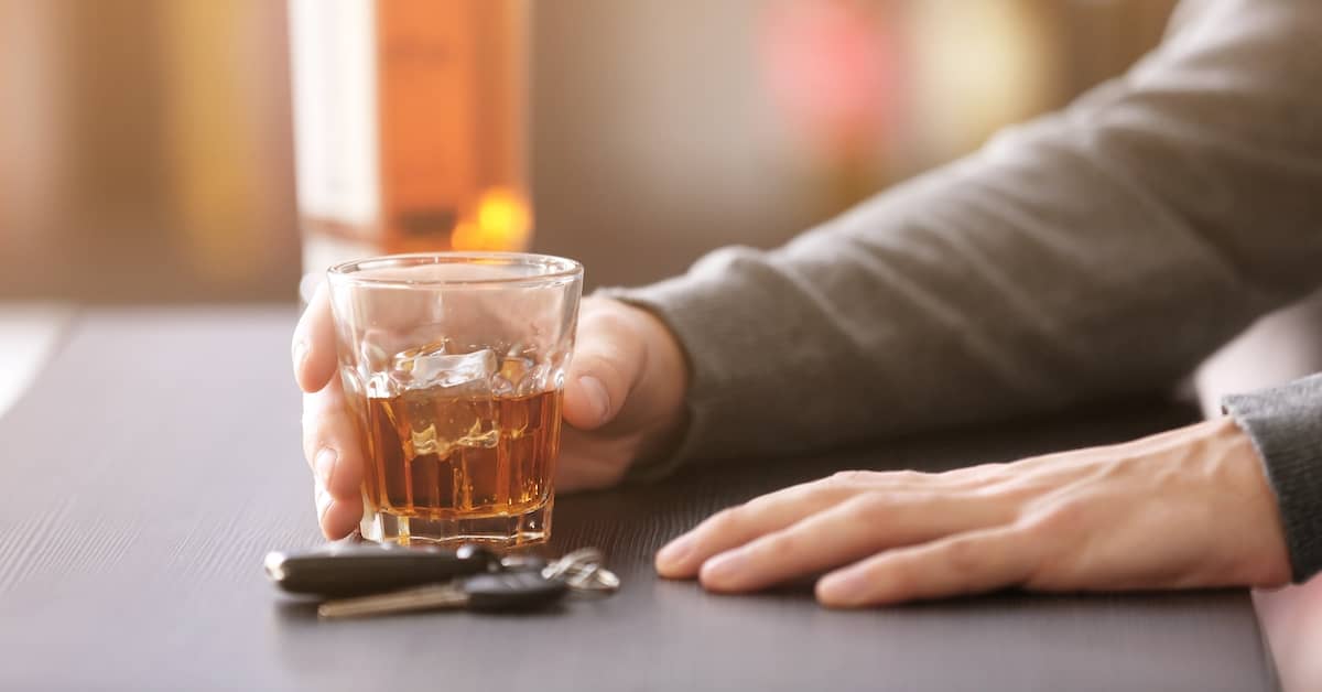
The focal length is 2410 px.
Would the glass rim be farther from the viewpoint than the spot at (1023, 331)? Answer: nope
Depth to the car key @ (377, 568), please. Tell me briefly. Answer: The car key @ (377, 568) sits 73.4 cm from the camera.
What's the distance from my viewpoint to the spot at (1307, 219)? Use a full sentence. Answer: The distance between the lens and the spot at (1307, 219) is 111.6 cm.
Measure the amber liquid in glass @ (462, 454) to the spot at (1178, 194), straight line. Use a full sentence. Answer: In the real scene, the amber liquid in glass @ (462, 454) and the spot at (1178, 194) are separated by 42.6 cm, point to point.
Let me know the depth of the amber liquid in glass. Use a full sentence. Answer: The amber liquid in glass sits 80.0 cm from the camera.
